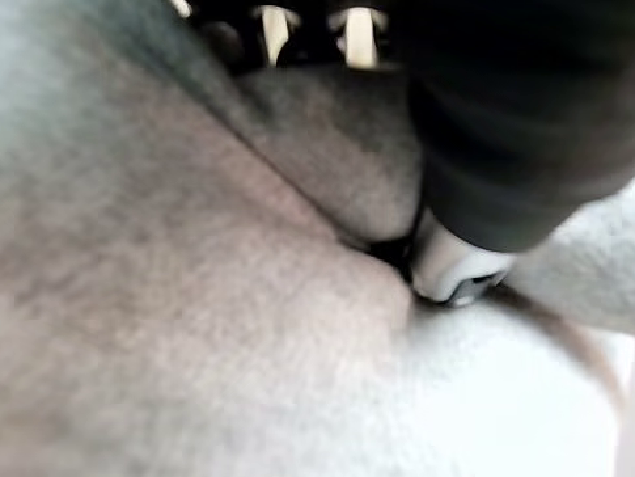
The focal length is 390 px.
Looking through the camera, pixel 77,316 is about 0.067m away.
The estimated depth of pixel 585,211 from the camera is 0.078m.
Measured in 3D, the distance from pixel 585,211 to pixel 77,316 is 0.095m.
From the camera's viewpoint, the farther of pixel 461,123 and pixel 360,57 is pixel 360,57.
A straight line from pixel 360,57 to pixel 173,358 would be 0.076m long.
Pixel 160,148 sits 0.084m from the camera.
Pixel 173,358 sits 0.071m from the camera.
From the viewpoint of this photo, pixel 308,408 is 0.078m away.
